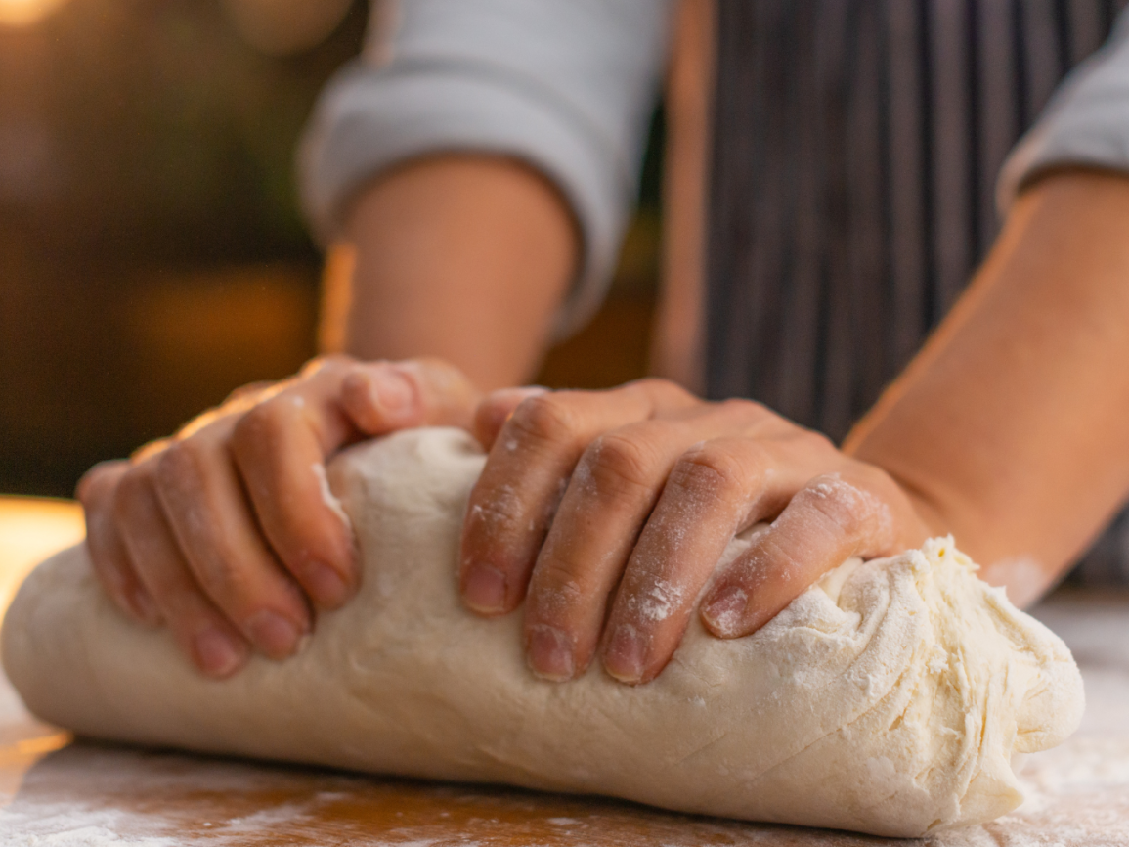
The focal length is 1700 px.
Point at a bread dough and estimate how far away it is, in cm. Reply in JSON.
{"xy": [686, 738], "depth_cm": 48.9}
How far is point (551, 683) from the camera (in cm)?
50.7
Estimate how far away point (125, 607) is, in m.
0.576
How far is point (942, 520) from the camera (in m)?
0.558
